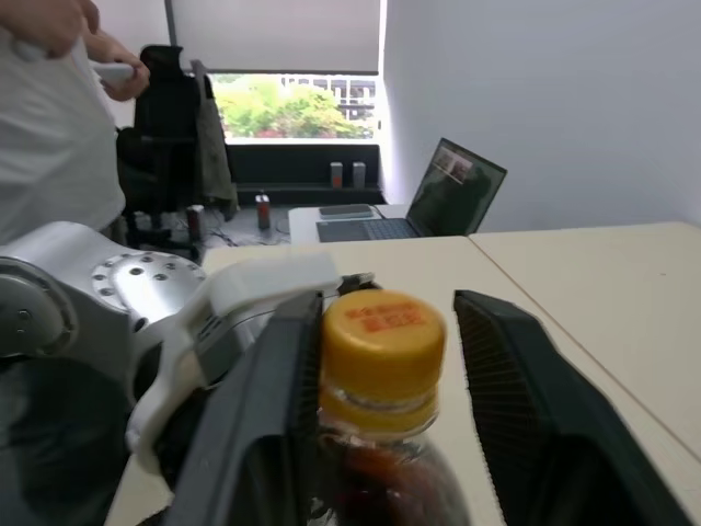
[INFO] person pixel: x=56, y=122
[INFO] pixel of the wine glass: no wine glass in view
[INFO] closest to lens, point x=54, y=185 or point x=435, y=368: point x=435, y=368
